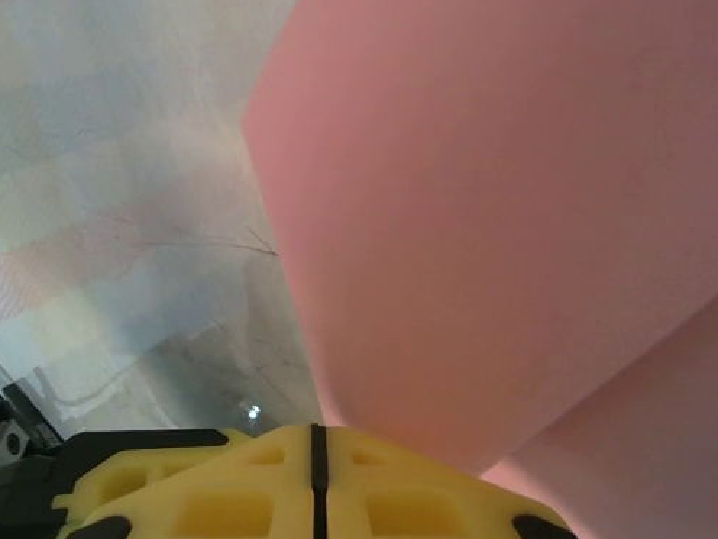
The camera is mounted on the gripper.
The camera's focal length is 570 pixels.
[request] Point (533, 183) is how far from point (161, 486)?
[a] 5.8 cm
[b] 10.1 cm
[reply] a
[request] Distance of point (533, 183) from the lens?
[a] 1.9 cm
[b] 3.6 cm
[c] 6.9 cm
[d] 1.0 cm
[reply] c
[request] What distance is point (329, 89) from the camera at?
[a] 14.9 cm
[b] 48.9 cm
[c] 27.0 cm
[d] 8.3 cm
[reply] d
[request] Say the depth of point (161, 486).
[a] 7.0 cm
[b] 14.9 cm
[reply] a
[request] Tell which is farther away: point (634, 206) or point (355, 351).
[a] point (634, 206)
[b] point (355, 351)
[reply] b
